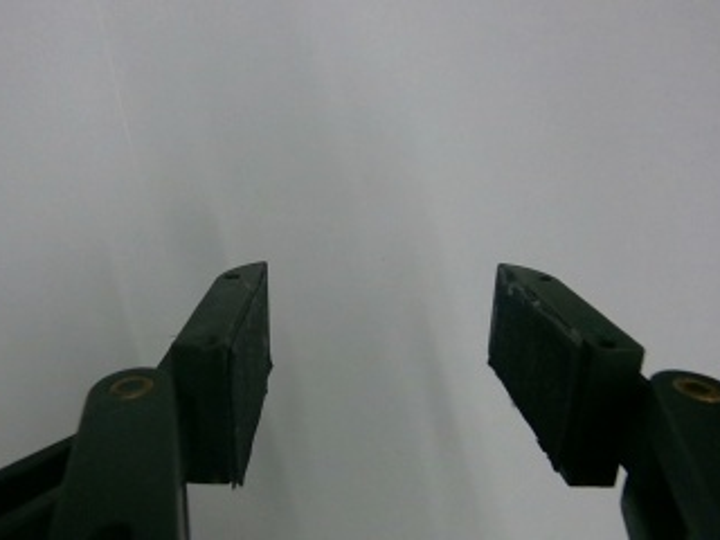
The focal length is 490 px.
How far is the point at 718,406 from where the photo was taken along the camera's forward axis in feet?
0.218

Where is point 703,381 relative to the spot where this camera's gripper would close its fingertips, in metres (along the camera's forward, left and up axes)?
(-0.041, -0.045, -0.007)

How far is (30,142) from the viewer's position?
0.131 metres

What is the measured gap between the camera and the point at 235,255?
0.155 m

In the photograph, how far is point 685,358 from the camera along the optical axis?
0.265 m

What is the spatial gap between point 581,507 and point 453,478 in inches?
2.92

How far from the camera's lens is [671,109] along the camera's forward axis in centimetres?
27.7

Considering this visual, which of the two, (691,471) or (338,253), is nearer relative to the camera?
(691,471)

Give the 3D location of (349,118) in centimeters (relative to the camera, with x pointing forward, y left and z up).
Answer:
(17.9, 0.4, 5.6)

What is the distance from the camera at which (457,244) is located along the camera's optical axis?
19.8 centimetres

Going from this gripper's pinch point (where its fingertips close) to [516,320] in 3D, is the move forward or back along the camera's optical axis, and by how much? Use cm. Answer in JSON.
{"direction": "back", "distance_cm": 2.0}

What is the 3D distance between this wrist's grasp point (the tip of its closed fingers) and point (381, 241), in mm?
72

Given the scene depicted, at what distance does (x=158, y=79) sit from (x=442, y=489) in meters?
0.175

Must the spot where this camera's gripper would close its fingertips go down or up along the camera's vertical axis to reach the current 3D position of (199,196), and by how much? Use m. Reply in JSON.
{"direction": "up", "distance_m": 0.031}

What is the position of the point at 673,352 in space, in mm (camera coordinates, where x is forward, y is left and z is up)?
(261, -164, -43)

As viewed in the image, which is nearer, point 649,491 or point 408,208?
point 649,491

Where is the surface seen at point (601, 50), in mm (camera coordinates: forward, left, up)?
(252, -123, 111)

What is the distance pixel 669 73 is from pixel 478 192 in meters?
0.163

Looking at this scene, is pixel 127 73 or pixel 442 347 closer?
pixel 127 73

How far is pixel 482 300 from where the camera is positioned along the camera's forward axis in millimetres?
202

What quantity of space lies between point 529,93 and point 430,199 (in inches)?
3.09

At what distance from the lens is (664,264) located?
26.3cm

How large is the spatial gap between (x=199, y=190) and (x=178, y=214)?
0.010m

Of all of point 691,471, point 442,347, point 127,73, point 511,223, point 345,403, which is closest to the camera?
point 691,471

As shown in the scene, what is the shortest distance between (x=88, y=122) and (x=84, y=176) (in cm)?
1.6

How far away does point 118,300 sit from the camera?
138mm

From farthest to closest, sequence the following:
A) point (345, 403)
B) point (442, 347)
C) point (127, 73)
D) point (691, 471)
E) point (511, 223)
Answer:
1. point (511, 223)
2. point (442, 347)
3. point (345, 403)
4. point (127, 73)
5. point (691, 471)
